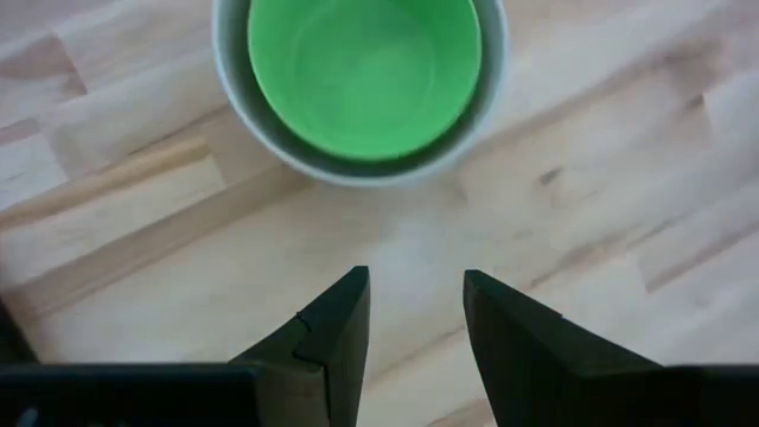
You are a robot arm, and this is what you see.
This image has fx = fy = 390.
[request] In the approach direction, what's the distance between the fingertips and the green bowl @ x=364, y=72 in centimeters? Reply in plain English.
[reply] 16.6 centimeters or so.
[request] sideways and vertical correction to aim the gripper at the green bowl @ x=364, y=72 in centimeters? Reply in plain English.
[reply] I'd say 2.2 centimeters left and 5.8 centimeters up.
